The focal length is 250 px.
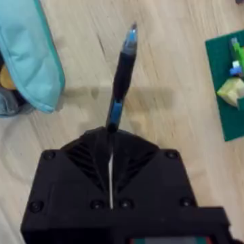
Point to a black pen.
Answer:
[120,75]

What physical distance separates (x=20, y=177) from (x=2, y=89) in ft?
0.449

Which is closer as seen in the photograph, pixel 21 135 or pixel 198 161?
pixel 21 135

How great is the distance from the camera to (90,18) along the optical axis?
340mm

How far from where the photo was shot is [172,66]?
14.64 inches

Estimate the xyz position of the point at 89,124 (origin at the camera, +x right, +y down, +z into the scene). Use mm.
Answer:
(-48, 5, 365)

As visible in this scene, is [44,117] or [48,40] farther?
[44,117]

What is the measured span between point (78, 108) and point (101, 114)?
0.036m

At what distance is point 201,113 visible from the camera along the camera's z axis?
0.393m

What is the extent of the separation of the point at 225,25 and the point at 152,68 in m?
0.126

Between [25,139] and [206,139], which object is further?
[206,139]

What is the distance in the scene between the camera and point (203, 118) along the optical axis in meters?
0.395

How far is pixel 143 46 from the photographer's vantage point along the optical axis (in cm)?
35.9

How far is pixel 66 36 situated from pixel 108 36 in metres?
0.058

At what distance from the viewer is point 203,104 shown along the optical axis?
0.391 meters

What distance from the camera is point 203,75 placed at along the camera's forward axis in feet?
1.256

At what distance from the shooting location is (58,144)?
1.188 feet

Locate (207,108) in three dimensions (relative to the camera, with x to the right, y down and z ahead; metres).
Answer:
(0.132, -0.021, 0.393)
